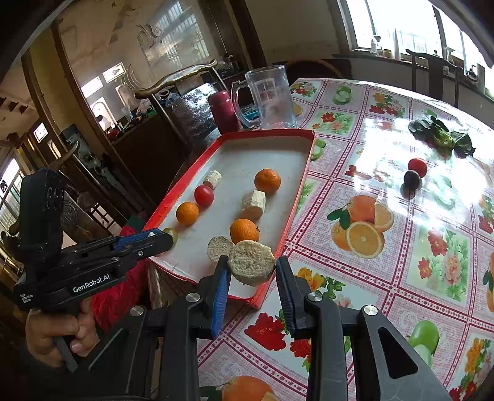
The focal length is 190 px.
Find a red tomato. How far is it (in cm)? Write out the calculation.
Position in the image: (203, 194)
Edges: (194, 191), (213, 200)
Size in the image = √((213 − 194)² + (200 − 191)²) = 21 px
Real size ≈ 3.1 cm
Distance = focal length × real size / size in the image = 190 × 3.1 / 21 = 28.0 cm
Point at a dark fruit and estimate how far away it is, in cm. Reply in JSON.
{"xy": [412, 179], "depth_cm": 18.7}
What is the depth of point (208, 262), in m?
0.222
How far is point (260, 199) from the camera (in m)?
0.234
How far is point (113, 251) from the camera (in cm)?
12.8
